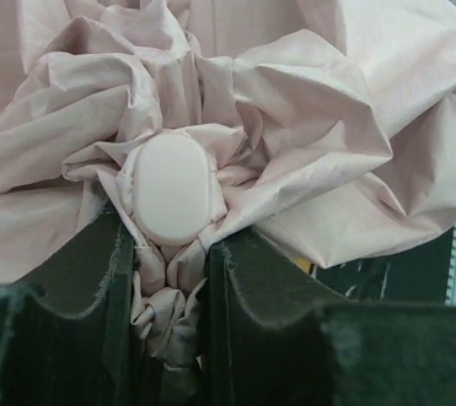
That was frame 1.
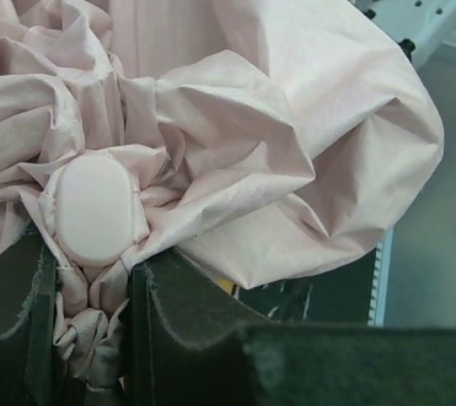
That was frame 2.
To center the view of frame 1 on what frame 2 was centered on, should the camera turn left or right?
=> Right
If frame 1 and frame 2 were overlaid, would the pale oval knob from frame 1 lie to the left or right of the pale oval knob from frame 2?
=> Right
